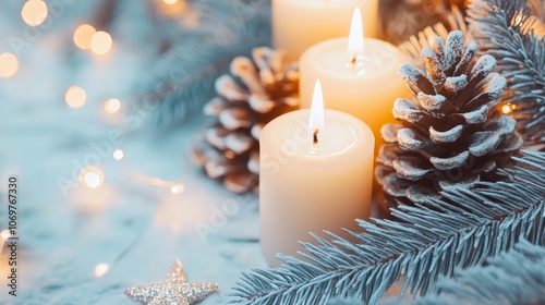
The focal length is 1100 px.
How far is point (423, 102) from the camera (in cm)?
61.0
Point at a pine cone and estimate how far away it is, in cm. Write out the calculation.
Location: (445, 126)
Opposite edges: (410, 203), (475, 44)
Apparent size = √((475 − 410)² + (203 − 44)²) = 172 px
Real size ≈ 9.6 cm
Distance from the camera = focal length × real size ÷ apparent size = 1100 × 9.6 ÷ 172 = 61.4 cm
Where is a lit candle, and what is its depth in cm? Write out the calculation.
Location: (312, 175)
Opposite edges: (277, 265), (338, 112)
Apparent size = √((338 − 277)² + (265 − 112)²) = 165 px
Real size ≈ 9.3 cm
Distance from the camera = focal length × real size ÷ apparent size = 1100 × 9.3 ÷ 165 = 62.0 cm
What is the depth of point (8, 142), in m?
0.771
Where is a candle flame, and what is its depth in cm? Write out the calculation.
Location: (316, 112)
Opposite edges: (314, 143), (318, 80)
Apparent size = √((318 − 314)² + (143 − 80)²) = 63 px
Real size ≈ 3.6 cm
Distance from the camera = focal length × real size ÷ apparent size = 1100 × 3.6 ÷ 63 = 62.9 cm
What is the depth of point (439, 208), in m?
0.593
